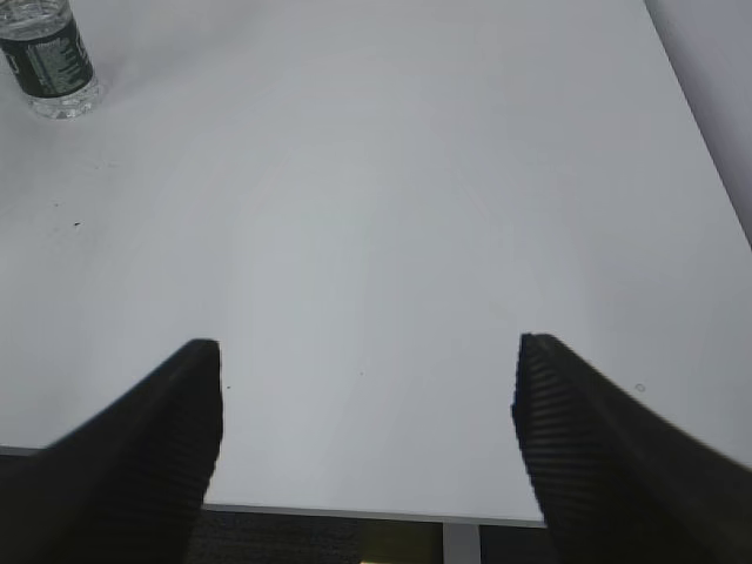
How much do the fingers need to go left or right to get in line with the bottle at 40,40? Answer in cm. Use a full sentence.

For the fingers to line up with the bottle at 40,40, the hand should shift 23.9 centimeters to the left.

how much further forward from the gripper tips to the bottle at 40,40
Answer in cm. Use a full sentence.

The gripper's remaining advance to be level with the bottle at 40,40 is 36.5 centimeters.

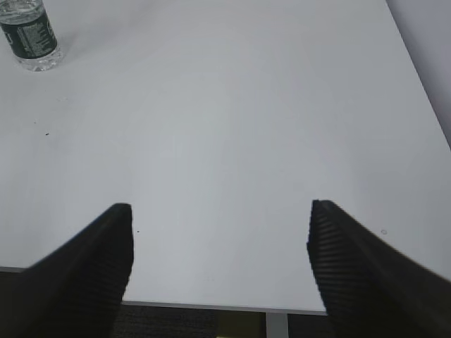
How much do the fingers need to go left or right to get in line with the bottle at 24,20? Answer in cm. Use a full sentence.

For the fingers to line up with the bottle at 24,20, the hand should shift 23.8 centimeters to the left.

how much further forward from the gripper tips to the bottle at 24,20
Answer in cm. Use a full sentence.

The gripper's remaining advance to be level with the bottle at 24,20 is 36.5 centimeters.

